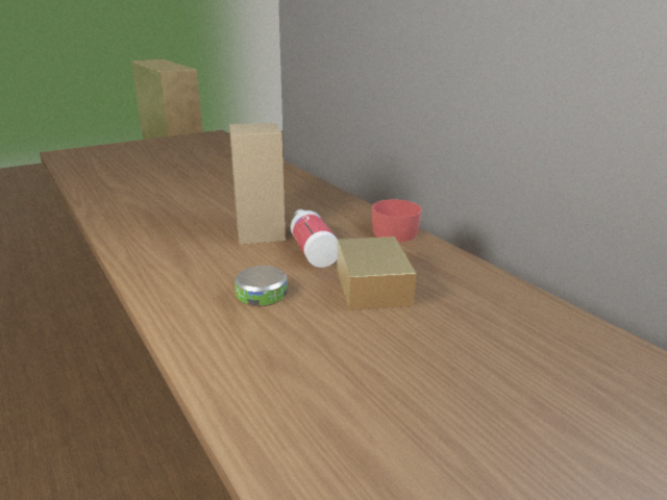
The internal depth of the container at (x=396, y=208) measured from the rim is 54 mm.
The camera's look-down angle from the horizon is 26°.
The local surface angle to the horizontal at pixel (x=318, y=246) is 90°.
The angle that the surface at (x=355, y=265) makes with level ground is 0°.
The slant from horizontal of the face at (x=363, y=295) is 90°.
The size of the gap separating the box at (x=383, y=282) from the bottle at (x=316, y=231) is 17 mm.
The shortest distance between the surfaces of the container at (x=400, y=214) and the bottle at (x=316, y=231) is 107 mm.
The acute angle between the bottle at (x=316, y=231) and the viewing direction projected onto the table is 18°.
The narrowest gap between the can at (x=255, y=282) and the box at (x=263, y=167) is 164 mm.
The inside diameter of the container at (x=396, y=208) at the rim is 98 mm.
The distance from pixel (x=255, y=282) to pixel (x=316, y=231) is 171 mm.
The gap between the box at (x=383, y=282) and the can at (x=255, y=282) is 95 mm.
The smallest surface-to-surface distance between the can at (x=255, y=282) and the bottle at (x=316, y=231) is 74 mm.
